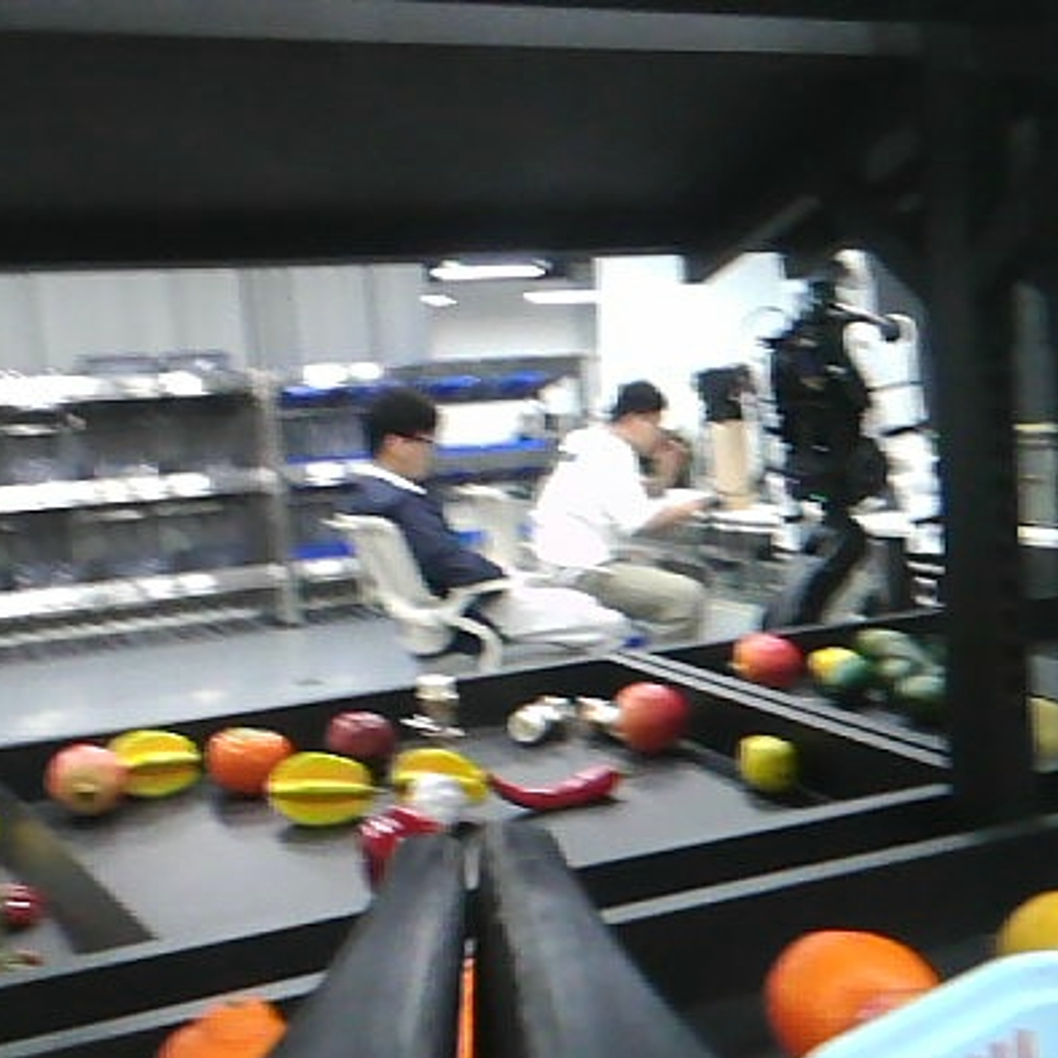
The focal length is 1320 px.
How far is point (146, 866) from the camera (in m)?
1.240
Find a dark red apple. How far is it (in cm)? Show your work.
Position in the image: (648, 710)
Endpoints: (616, 718), (688, 718)
Size in pixels = 688 - 616 = 72 px
Physical size ≈ 8.1 cm
Depth = focal length · physical size / size in pixels = 1320 · 8.1 / 72 = 148.5 cm
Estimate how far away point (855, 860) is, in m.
0.934
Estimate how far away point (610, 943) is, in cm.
9.5
